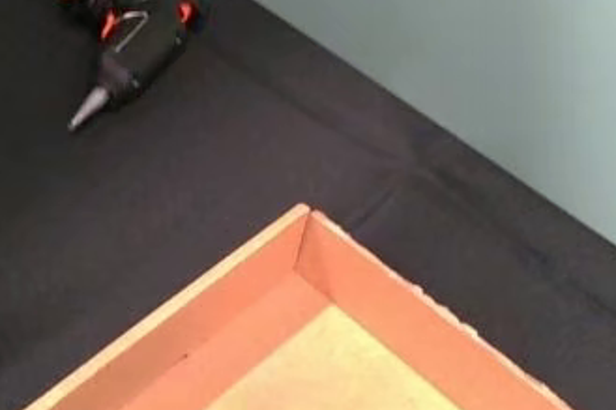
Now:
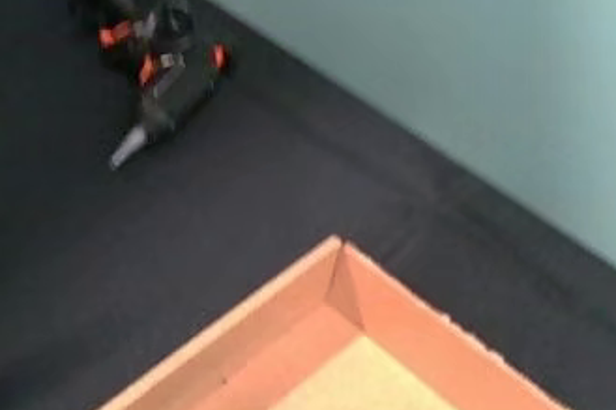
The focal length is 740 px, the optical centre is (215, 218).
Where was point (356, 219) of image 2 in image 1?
[328, 184]
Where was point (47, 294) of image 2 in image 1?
[1, 265]
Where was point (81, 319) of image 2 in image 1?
[36, 290]
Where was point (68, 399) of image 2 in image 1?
[21, 376]
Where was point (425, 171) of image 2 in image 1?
[401, 133]
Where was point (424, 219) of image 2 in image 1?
[398, 184]
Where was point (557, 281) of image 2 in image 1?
[534, 248]
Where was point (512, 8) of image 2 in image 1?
out of view
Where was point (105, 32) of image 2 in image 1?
out of view
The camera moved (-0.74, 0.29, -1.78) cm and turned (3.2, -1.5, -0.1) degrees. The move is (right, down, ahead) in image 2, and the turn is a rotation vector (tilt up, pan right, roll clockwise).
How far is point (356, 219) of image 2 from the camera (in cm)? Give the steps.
Same point in image 1: (328, 184)
Lens distortion: small
Without the rotation = (328, 184) rotated by (-3.2, 1.5, 0.1) degrees = (348, 226)
Parallax in x = 348 - 356 = -8 px, too small to triangulate
Estimated depth ≈ 38.1 cm
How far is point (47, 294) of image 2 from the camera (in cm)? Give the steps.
Same point in image 1: (1, 265)
Lens distortion: small
Without the rotation = (1, 265) rotated by (-3.2, 1.5, 0.1) degrees = (21, 306)
Parallax in x = 21 - 47 = -26 px
Pixels from centre = 21 - 215 = -194 px
Depth = (focal length · move right - pixels from centre · move ahead) / parallax = (740 · (-0.74) - (-194) · (-1.78)) / (-26) = (-547.6 - 345.32) / (-26) = -892.92 / (-26) = 34.3 cm
